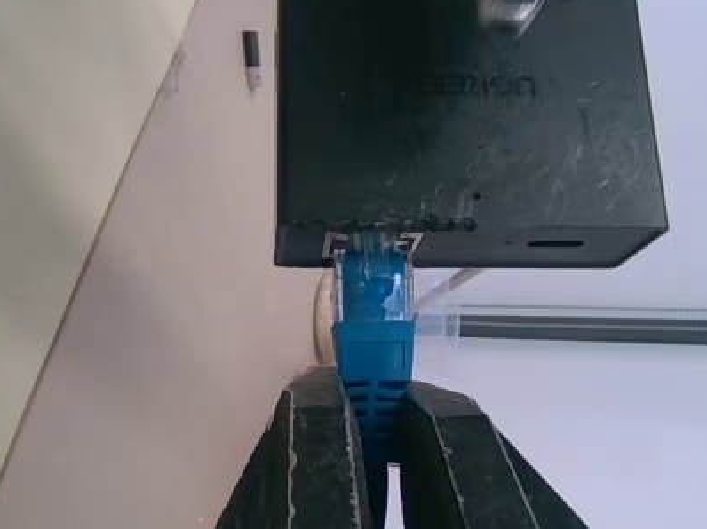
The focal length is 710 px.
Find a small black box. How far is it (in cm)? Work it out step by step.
Position in the image: (505, 146)
Endpoints: (279, 111), (650, 114)
Apparent size = sqrt((650 - 279)**2 + (114 - 111)**2) = 371 px
True size ~ 5.4 cm
Depth = focal length * true size / apparent size = 710 * 5.4 / 371 = 10.3 cm
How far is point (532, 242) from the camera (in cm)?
10.2
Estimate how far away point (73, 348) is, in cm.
22.6
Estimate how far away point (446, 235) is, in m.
0.097
